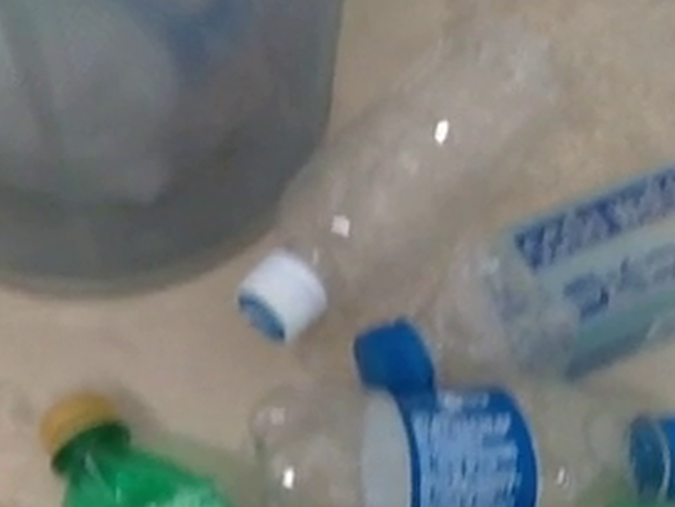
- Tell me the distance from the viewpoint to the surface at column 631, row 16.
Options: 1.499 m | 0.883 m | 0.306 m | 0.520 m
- 0.520 m
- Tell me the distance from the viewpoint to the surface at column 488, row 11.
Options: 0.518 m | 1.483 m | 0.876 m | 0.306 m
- 0.518 m
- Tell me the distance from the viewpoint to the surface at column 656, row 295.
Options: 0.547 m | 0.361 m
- 0.361 m
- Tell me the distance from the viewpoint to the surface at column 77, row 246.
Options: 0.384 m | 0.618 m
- 0.384 m
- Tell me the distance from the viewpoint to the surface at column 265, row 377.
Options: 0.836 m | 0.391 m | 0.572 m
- 0.391 m
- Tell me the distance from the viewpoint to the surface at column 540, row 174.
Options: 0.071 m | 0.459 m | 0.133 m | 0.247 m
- 0.459 m
